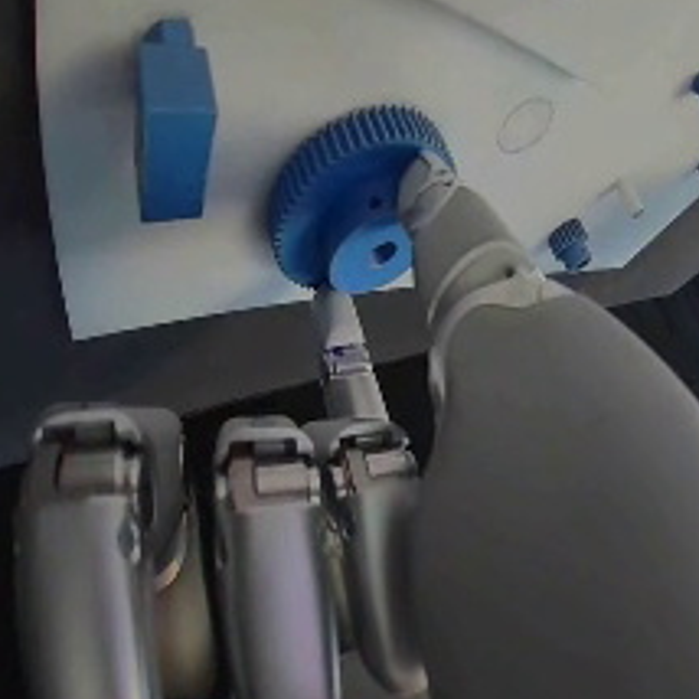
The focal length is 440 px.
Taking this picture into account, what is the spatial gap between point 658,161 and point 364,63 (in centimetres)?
20.2

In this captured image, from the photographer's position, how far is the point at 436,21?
0.096 meters

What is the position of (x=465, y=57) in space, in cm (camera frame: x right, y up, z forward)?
(2.9, 6.5, 10.9)

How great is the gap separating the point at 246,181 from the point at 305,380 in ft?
0.572

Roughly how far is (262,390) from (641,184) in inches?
9.97

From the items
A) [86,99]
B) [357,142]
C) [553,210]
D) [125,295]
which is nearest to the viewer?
[86,99]

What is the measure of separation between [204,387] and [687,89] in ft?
0.888

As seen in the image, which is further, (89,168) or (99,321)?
(99,321)

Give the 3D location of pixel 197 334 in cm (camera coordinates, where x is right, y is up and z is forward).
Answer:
(-6.6, 0.5, 19.0)

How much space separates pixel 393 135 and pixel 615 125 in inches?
4.62

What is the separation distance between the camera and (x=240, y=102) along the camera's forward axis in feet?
0.321

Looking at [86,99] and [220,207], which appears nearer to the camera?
[86,99]

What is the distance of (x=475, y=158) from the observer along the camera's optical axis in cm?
14.9

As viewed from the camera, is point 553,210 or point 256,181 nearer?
point 256,181

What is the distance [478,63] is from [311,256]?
6.7 cm

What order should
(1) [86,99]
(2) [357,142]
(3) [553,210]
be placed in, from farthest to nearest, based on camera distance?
(3) [553,210] > (2) [357,142] > (1) [86,99]

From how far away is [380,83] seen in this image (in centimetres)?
10.8

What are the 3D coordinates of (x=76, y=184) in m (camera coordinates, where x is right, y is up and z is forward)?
(-0.067, 0.032, 0.096)

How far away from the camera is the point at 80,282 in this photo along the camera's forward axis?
0.404 feet

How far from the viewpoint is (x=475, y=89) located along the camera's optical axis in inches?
4.74

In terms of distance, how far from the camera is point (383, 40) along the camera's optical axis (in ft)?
0.319

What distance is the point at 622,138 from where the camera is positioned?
171 mm

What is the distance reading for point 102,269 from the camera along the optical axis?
0.124 meters
